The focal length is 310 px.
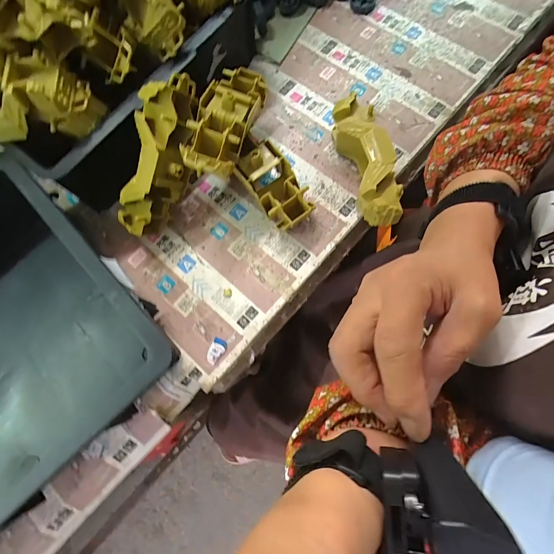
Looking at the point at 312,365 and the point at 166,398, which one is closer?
the point at 166,398

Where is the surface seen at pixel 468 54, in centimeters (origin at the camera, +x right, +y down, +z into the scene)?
(26.9, -31.3, 43.9)

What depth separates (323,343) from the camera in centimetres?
48.7

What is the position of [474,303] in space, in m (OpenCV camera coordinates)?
(0.115, 0.015, 0.182)

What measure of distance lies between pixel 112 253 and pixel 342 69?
40.0 centimetres

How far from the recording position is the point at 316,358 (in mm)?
484

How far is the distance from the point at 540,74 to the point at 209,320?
0.40m

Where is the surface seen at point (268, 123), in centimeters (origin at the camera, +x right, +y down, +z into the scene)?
(-1.3, -21.5, 43.8)

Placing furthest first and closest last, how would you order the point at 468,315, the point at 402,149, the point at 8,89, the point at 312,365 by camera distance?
1. the point at 312,365
2. the point at 402,149
3. the point at 8,89
4. the point at 468,315

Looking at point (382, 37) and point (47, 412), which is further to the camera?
point (382, 37)

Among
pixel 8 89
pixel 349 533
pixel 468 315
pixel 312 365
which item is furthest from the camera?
pixel 312 365

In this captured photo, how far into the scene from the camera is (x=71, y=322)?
38.0 centimetres

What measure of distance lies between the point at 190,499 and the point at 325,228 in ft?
3.27

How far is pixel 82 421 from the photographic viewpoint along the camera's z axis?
0.35m

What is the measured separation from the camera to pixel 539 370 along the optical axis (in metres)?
0.19

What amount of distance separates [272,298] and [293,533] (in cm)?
27.5

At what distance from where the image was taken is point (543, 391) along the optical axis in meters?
0.19

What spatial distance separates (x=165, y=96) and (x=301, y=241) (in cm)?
21.3

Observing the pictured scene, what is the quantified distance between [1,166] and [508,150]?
491 millimetres

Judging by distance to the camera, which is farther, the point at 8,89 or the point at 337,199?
the point at 337,199

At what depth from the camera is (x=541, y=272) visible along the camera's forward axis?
235 mm

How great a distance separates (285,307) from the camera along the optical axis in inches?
15.19

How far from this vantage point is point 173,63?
1.200ft
